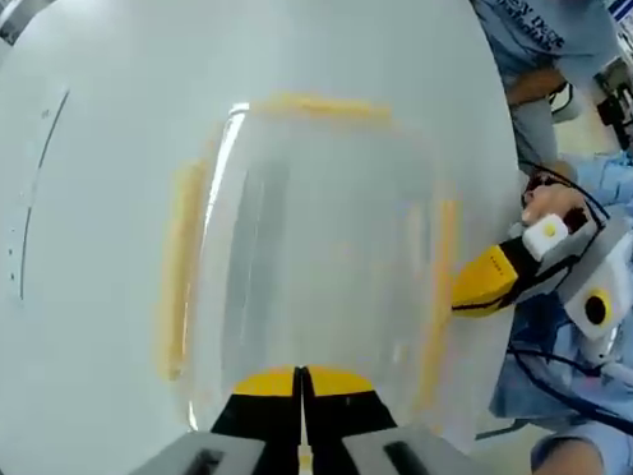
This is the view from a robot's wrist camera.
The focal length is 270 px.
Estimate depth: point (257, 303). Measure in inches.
About 7.6 inches.
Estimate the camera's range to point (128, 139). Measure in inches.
Maybe 7.9 inches.
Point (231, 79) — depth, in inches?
Roughly 8.3 inches from the viewpoint.
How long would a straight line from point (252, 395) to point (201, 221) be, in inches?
About 6.1 inches.
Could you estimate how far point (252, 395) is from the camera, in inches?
Close to 2.9 inches.
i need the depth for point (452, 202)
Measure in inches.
It's about 8.2 inches away.
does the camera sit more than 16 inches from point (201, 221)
No
